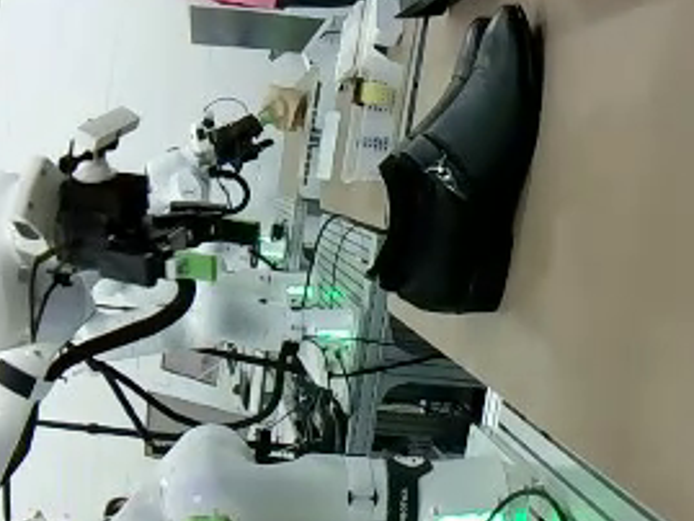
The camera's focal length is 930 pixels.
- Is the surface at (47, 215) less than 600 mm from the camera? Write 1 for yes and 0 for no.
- 0
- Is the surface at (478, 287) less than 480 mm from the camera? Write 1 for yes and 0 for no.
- 0
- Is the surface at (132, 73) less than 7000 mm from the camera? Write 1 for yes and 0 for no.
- 1
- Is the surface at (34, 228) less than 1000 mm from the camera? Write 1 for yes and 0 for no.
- 1
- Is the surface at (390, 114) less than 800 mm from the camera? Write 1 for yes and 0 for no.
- 0
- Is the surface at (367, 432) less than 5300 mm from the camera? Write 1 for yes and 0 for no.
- 1
